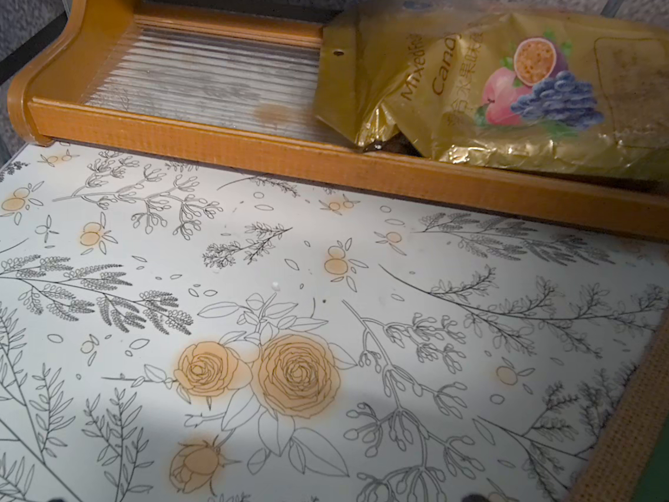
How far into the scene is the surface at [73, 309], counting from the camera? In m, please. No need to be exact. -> 0.17 m
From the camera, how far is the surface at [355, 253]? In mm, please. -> 230 mm
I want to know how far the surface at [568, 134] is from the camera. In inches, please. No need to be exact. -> 10 in
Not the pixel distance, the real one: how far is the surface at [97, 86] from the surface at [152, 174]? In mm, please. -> 113 mm
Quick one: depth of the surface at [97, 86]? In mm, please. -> 296 mm
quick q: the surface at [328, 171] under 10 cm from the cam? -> No
